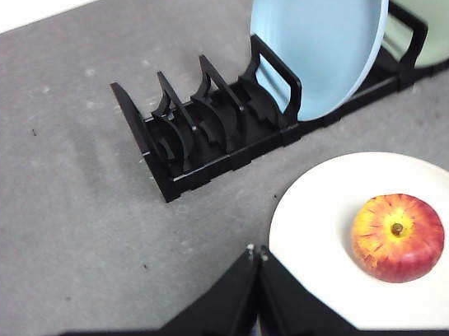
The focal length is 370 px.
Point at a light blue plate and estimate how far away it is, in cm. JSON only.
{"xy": [325, 29], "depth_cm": 39.8}
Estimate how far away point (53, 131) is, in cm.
48.3
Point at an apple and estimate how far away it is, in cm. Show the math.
Location: (398, 235)
Edges: (398, 193), (398, 282)
Size in pixels = 282 − 193 = 89 px
Actual size ≈ 7.0 cm
Distance from the camera = focal length × actual size ÷ size in pixels = 370 × 7.0 ÷ 89 = 29.1 cm
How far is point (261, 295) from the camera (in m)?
0.108
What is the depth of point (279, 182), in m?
0.408
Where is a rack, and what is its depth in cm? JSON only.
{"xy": [230, 133], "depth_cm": 42.4}
